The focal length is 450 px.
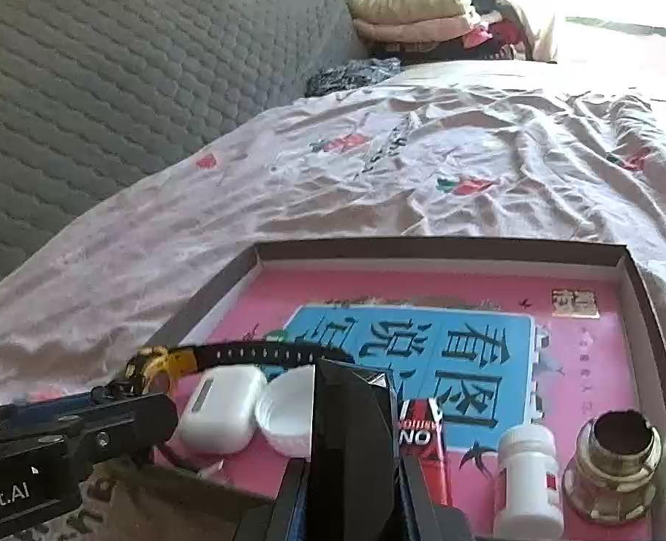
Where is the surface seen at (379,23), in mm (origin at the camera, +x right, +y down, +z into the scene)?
(181, -1072, 1730)

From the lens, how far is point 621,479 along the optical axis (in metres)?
0.130

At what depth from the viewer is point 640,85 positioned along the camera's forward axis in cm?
99.9

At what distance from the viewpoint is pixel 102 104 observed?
78.3 cm

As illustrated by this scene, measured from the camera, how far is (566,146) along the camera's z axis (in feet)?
1.820

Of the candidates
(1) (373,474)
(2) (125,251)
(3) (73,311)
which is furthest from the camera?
(2) (125,251)

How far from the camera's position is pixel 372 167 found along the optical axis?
22.97 inches

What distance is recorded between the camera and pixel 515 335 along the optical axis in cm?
25.9

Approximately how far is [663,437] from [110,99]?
983mm

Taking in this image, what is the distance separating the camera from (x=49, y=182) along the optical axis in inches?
26.99

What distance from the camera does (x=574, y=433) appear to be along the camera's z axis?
0.603 ft

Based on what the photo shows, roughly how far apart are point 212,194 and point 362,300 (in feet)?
1.249

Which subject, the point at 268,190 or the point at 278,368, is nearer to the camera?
the point at 278,368

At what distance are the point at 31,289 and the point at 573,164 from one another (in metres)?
0.691

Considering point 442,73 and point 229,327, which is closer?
point 229,327

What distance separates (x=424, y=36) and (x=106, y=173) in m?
1.429

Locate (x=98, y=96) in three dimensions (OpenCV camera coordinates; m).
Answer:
(-0.464, -0.369, 0.773)

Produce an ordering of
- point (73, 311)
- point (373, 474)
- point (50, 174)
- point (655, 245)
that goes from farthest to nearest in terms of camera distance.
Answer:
point (50, 174) > point (73, 311) > point (655, 245) > point (373, 474)

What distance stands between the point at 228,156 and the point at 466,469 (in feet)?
2.283

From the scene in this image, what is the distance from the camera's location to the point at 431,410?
0.678 feet

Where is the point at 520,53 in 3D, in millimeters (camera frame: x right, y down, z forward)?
(956, -1203, 2065)

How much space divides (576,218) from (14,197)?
0.807m

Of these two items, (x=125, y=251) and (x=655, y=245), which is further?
(x=125, y=251)
